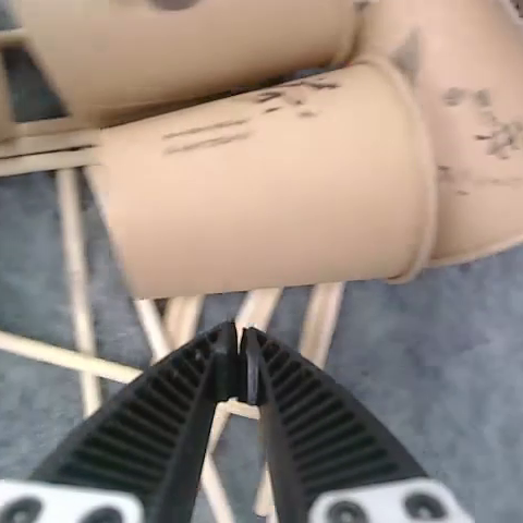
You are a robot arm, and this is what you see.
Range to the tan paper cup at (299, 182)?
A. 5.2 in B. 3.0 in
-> A
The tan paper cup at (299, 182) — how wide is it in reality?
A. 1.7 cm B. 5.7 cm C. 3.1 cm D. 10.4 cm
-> B
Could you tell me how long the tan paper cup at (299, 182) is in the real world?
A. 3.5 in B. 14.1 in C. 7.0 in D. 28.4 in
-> A
